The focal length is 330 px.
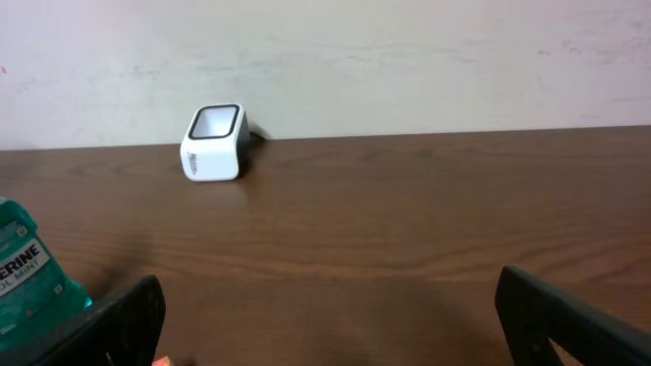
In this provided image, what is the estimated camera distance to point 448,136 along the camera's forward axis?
1.837ft

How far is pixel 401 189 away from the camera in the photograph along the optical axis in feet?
1.425

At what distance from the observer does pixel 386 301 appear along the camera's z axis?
0.286 m

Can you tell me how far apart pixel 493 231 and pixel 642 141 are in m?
0.339

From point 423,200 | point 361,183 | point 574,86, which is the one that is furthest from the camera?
point 574,86

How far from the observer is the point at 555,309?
7.2cm

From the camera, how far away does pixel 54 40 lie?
0.580 metres

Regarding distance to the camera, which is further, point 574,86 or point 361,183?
point 574,86

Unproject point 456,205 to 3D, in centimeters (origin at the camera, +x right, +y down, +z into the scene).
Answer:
(15.9, 2.9, 39.2)

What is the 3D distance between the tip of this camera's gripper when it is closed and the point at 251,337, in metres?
0.205

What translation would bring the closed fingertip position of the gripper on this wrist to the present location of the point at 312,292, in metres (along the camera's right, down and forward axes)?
(-0.009, 0.067, 0.208)

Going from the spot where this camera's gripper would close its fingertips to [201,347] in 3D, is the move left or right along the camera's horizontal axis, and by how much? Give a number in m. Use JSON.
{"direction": "left", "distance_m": 0.097}

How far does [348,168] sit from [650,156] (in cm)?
41.0

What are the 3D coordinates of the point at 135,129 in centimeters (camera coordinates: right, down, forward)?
(-37.0, -10.3, 65.0)

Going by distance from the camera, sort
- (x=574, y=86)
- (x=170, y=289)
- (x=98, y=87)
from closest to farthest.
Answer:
(x=170, y=289), (x=574, y=86), (x=98, y=87)

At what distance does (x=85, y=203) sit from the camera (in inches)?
19.11

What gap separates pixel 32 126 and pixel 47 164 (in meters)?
0.120

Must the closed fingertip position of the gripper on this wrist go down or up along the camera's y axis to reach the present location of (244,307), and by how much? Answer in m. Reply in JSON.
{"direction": "down", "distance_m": 0.078}

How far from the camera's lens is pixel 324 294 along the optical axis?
0.982 feet

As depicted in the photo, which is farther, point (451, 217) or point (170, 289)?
point (451, 217)

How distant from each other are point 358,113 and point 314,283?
352 millimetres

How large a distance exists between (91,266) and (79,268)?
0.039 ft

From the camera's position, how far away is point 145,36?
1.828 feet

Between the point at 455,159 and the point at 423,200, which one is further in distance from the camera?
the point at 455,159

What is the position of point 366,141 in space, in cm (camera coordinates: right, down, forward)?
(7.6, -6.9, 57.1)

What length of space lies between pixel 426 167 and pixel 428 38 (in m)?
0.203

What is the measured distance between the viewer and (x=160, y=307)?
0.094 m
